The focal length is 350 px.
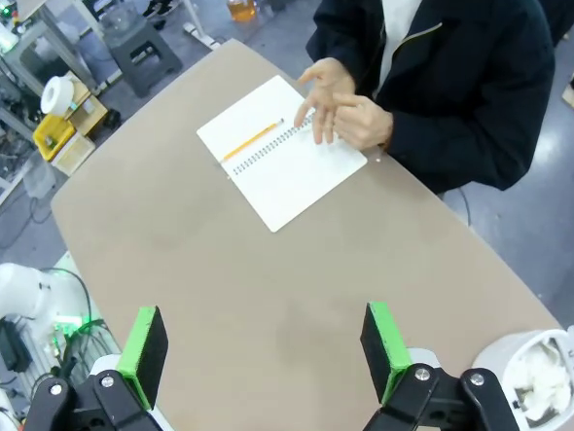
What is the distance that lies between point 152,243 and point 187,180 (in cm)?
13.7

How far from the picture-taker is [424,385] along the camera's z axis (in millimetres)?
85

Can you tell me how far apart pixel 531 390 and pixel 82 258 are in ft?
2.655

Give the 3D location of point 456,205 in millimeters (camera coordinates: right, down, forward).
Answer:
(752, -48, 1447)

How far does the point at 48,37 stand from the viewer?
1.525 metres

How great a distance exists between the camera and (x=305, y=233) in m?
0.580

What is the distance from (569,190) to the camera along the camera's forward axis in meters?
1.361

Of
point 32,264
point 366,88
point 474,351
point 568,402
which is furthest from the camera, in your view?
point 32,264

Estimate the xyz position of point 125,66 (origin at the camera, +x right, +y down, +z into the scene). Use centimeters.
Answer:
(-90.2, -83.9, 172.3)

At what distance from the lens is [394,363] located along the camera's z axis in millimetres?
96

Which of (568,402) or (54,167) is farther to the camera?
(54,167)

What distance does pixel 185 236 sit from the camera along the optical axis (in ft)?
2.024

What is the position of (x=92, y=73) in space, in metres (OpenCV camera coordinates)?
(-1.431, -1.058, 2.194)

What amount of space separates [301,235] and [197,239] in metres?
0.183

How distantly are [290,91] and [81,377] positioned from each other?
0.818 metres

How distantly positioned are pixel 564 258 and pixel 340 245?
1.399m

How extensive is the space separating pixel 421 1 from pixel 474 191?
1221mm

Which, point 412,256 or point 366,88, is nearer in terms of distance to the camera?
point 412,256

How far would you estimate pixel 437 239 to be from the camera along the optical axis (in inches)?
21.16

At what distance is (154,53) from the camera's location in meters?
2.123

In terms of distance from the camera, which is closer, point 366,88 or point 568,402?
point 568,402

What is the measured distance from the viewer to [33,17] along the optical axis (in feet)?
4.616

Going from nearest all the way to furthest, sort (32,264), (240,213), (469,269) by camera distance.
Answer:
1. (469,269)
2. (240,213)
3. (32,264)
